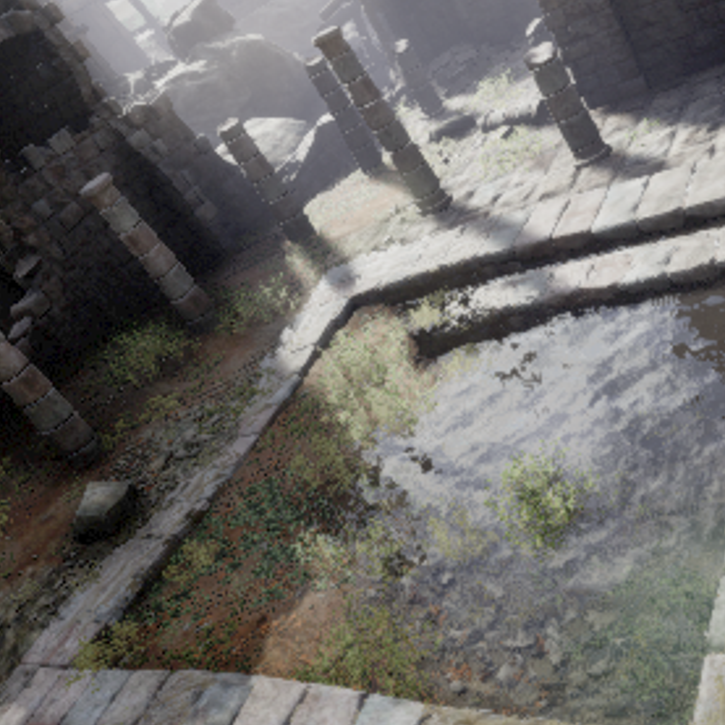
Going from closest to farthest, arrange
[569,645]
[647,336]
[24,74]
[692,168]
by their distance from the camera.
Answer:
[569,645], [647,336], [692,168], [24,74]

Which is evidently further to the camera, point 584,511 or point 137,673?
point 137,673

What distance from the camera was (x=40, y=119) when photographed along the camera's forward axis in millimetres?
19512

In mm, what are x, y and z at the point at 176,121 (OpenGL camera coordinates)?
(-4230, 5684, -19820)

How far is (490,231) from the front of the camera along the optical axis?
13.2 metres

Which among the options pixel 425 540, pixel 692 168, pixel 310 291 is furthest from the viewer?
pixel 310 291

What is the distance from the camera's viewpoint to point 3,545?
518 inches

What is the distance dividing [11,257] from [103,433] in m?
4.59

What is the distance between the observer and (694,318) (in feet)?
31.2

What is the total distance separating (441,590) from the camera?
8.35 m

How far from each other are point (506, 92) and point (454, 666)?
16.6 m

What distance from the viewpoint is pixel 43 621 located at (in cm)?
1148

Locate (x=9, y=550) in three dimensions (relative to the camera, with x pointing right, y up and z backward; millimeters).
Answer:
(-5005, -2658, -13016)

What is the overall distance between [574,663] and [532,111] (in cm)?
1319

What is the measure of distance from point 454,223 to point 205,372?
17.1 feet

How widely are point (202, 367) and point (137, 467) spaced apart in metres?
2.43

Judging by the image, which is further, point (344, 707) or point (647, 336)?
point (647, 336)

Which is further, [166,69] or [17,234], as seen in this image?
[166,69]

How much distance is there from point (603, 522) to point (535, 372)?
3024mm

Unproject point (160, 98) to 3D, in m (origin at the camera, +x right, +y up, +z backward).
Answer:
(-4.53, 6.14, -19.54)

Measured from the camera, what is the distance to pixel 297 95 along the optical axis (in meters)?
32.0

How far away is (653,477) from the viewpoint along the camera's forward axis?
791 cm

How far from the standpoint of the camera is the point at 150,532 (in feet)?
38.8
